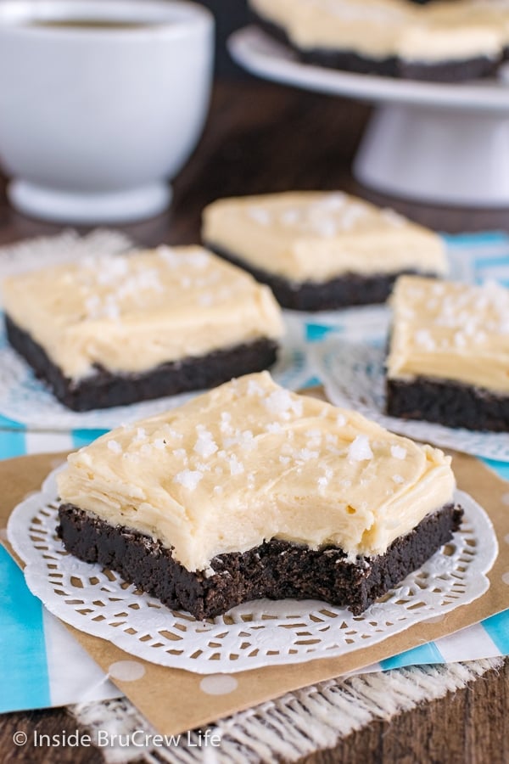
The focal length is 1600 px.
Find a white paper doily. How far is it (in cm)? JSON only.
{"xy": [248, 620], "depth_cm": 33.9}
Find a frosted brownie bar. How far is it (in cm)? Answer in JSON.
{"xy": [258, 501], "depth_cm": 34.0}
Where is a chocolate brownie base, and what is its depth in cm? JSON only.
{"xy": [254, 565], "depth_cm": 34.4}
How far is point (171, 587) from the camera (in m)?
0.338
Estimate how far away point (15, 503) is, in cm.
37.7
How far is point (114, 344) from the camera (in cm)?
43.7
